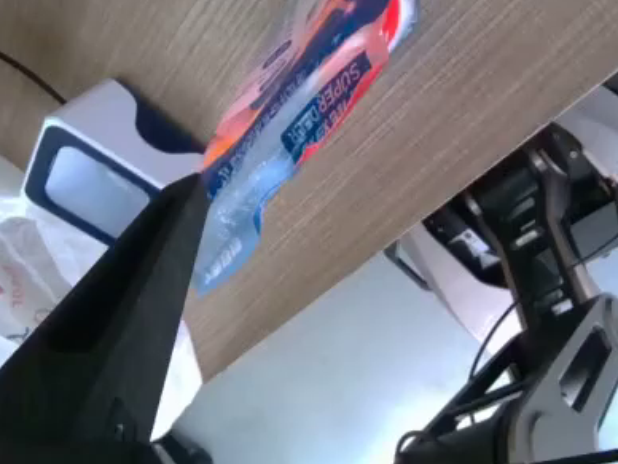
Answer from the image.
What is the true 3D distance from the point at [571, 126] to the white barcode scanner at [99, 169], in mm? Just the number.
770
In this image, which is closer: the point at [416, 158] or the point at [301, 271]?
point at [416, 158]
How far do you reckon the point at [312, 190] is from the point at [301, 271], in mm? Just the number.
74
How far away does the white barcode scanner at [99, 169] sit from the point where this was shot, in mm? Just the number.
350
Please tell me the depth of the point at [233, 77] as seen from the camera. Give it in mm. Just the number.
328
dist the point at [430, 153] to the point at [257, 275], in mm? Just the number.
182
